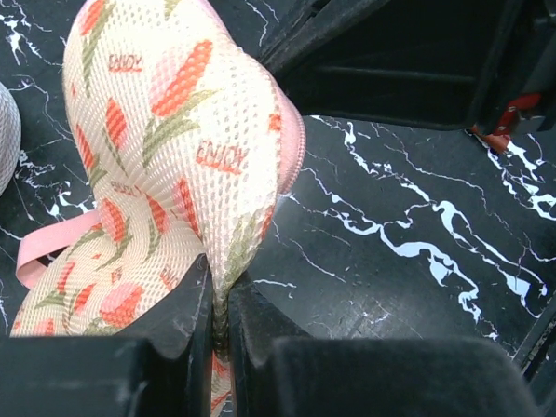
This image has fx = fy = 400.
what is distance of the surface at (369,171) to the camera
13.7 in, roughly.

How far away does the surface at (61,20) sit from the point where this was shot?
It's about 13.8 in away.

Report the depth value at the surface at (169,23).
About 4.3 in from the camera.

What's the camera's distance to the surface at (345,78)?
I'd estimate 5.5 in.

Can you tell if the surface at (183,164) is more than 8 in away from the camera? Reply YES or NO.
NO

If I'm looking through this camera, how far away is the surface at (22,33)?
Depth: 13.5 in.

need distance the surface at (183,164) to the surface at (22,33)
That's roughly 13.6 in.

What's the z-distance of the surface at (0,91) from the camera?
It's roughly 10.0 in from the lens.

